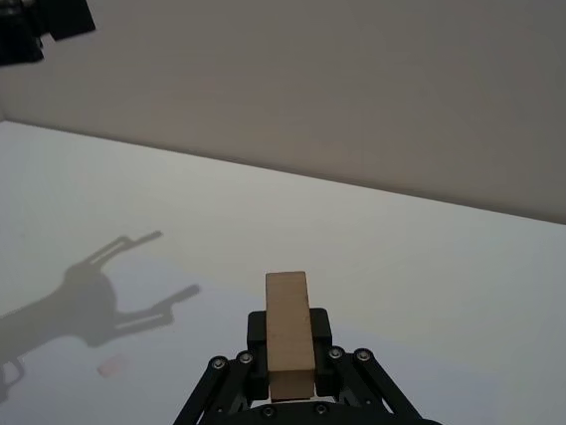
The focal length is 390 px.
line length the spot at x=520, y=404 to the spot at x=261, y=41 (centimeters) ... 34.9
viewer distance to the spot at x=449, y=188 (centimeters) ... 36.6
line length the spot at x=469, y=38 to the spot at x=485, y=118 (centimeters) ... 6.5
